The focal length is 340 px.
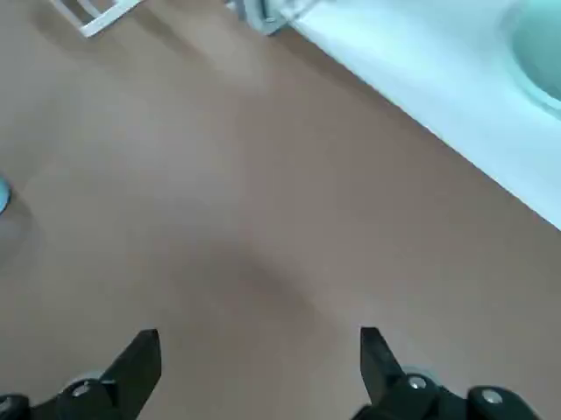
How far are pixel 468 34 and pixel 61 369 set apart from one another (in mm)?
574

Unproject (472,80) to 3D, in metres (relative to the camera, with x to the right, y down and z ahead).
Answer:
(0.218, -0.150, 0.384)

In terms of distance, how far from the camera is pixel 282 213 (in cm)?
35.6

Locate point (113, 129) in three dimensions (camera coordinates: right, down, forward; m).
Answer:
(-0.197, -0.097, 0.395)

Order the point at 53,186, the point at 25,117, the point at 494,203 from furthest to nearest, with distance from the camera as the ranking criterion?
the point at 25,117
the point at 53,186
the point at 494,203

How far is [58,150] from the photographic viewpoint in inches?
15.44

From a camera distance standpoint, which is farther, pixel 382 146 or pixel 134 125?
pixel 134 125

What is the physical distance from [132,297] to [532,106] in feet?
1.55

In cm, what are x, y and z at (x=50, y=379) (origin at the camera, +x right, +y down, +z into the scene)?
(-22.3, 16.2, 32.4)

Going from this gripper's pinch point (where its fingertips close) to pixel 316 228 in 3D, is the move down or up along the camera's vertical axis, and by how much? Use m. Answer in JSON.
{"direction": "up", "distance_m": 0.037}

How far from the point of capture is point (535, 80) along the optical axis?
374 mm

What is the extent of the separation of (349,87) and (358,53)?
4.9 cm

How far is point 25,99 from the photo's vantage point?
0.42 meters

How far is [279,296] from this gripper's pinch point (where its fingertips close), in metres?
0.18

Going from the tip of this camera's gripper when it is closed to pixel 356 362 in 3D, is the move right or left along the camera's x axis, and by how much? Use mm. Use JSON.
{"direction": "right", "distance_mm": 77}

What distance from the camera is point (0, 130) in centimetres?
40.6

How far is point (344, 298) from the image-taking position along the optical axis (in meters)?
0.33

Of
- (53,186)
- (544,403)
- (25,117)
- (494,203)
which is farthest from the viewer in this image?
(25,117)

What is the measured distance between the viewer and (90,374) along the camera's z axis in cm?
31.6

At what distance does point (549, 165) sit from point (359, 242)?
0.698 ft

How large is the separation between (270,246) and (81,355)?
0.21 m

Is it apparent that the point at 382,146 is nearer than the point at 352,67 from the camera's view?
Yes

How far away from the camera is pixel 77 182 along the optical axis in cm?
37.9

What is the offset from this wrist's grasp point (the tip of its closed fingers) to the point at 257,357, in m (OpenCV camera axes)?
(-0.014, 0.083, 0.162)

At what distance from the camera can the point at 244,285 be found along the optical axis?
33.7 centimetres

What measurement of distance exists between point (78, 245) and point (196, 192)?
5.39 inches

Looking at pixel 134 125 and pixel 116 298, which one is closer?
pixel 116 298
